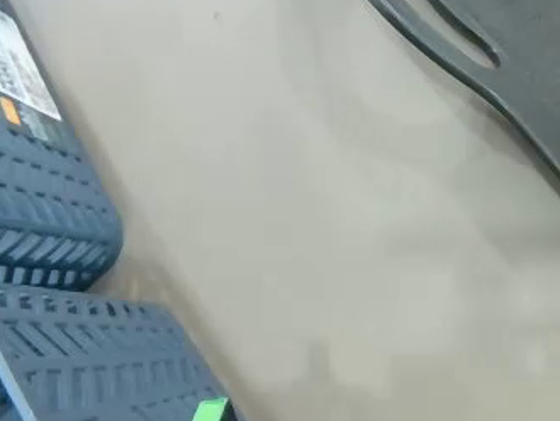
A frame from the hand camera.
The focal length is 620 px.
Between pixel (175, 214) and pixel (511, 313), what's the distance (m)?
It's about 0.154 metres.
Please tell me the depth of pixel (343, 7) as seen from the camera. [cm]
About 26.6 centimetres.
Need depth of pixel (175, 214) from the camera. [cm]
Maybe 28.2 centimetres.
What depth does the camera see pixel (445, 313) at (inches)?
Pixel (445, 313) sits about 9.3 inches away.
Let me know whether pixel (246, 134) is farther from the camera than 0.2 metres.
Yes
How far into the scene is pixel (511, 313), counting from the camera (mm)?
Somewhere near 227 millimetres.
